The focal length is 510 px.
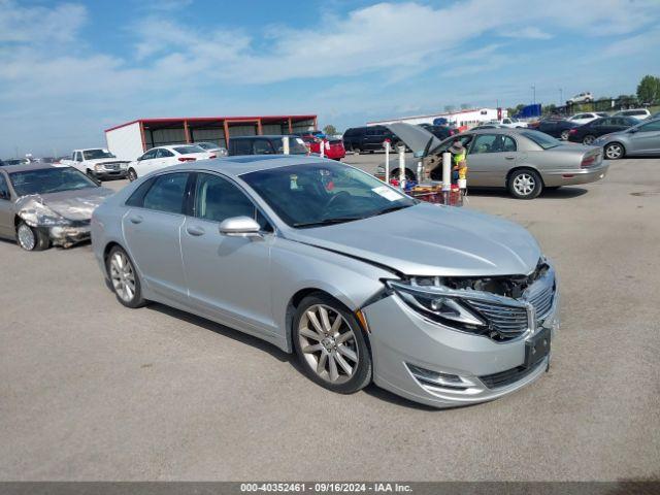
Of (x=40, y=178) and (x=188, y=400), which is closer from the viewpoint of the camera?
(x=188, y=400)

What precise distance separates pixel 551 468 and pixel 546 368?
2.88ft

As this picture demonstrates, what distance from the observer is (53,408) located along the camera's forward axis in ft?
11.8

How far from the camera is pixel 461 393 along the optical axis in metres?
3.07

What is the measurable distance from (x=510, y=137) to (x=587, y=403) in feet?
29.9

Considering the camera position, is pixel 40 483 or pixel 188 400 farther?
pixel 188 400

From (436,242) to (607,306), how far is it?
2.43 m

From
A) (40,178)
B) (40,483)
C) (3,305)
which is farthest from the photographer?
(40,178)

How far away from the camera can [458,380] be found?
121 inches

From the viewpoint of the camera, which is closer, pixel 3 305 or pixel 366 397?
pixel 366 397

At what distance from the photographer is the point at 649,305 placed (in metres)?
4.79

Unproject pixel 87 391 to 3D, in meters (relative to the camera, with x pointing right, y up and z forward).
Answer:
(-1.81, -1.07, 3.81)

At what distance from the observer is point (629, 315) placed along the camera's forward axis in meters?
4.60

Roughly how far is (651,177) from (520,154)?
479cm

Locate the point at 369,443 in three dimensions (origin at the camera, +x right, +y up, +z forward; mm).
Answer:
(233, -1152, 2996)

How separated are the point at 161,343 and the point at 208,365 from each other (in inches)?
28.4

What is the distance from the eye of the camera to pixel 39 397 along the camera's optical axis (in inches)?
148

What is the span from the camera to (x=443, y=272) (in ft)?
10.2

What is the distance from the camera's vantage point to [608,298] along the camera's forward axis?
5.04m

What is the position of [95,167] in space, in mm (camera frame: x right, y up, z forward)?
(-11567, 3940, 25188)

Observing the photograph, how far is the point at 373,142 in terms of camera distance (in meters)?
32.8

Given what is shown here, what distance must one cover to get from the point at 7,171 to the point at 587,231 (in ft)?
33.6

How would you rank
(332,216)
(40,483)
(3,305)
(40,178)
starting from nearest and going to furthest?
(40,483), (332,216), (3,305), (40,178)
